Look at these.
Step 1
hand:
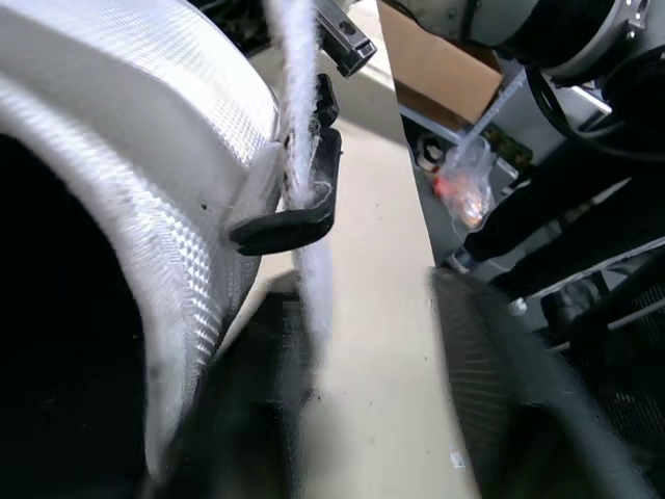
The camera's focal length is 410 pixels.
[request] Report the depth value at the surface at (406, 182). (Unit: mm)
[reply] The surface at (406, 182) sits about 258 mm away.
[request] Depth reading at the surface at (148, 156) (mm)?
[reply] It's roughly 68 mm from the lens.
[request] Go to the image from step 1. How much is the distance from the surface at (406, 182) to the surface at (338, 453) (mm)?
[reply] That's roughly 169 mm.
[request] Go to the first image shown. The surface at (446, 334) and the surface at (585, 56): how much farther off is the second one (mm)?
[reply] 141 mm behind.
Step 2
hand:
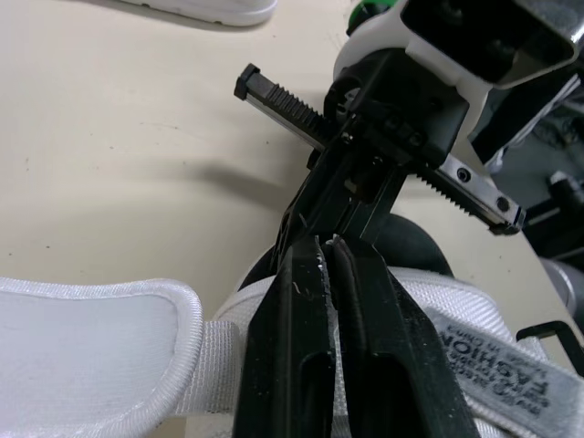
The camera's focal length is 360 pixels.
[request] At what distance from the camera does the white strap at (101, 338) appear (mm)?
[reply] It's roughly 86 mm from the lens.
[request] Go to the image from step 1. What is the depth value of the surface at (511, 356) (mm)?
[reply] Around 64 mm.
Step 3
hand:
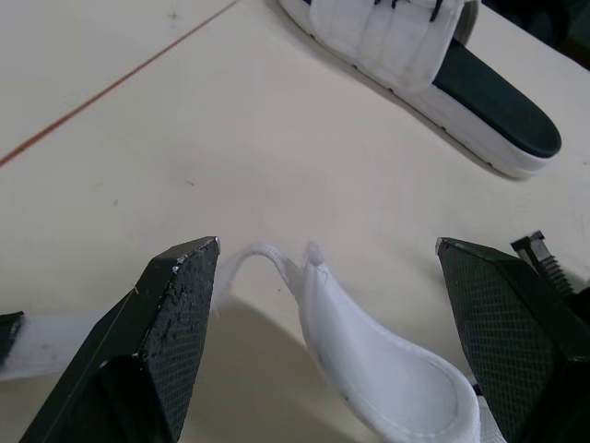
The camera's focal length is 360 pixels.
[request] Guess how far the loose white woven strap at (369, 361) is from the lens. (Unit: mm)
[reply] The depth is 107 mm.
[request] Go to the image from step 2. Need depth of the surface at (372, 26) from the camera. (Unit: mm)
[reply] I'd say 128 mm.
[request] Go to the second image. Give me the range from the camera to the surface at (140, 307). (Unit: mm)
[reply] I'd estimate 90 mm.
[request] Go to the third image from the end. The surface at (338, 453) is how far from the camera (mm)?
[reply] I'd estimate 141 mm.
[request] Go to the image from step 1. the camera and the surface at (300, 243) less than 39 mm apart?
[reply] no
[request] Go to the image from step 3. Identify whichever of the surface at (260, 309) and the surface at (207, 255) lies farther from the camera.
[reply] I'd go with the surface at (260, 309).
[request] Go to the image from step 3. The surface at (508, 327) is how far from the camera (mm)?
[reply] 69 mm or so.
